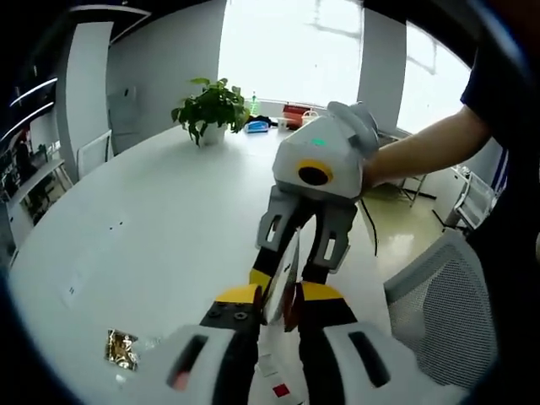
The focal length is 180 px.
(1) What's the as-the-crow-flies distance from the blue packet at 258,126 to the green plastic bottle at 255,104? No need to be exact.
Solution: 22 inches.
